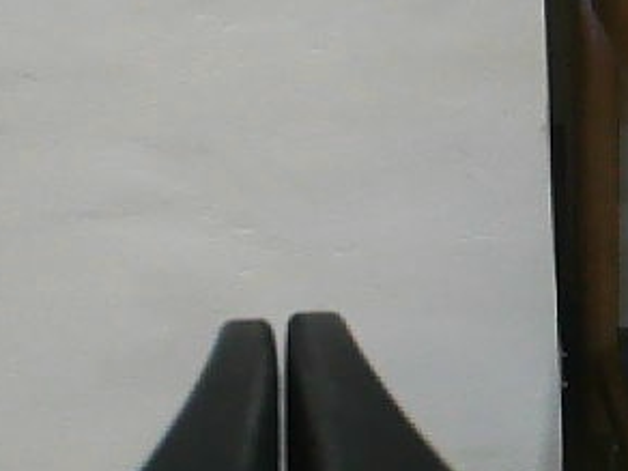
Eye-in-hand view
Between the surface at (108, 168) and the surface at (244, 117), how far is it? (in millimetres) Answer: ~122 mm
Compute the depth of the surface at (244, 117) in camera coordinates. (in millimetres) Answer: ~840 mm
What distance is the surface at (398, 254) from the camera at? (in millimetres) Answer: ~927 mm
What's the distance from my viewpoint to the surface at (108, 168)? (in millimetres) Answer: ~864 mm
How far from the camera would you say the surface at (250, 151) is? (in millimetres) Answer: ~858 mm
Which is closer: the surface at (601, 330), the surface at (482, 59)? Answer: the surface at (482, 59)
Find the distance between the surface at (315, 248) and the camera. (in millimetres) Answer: ~920 mm
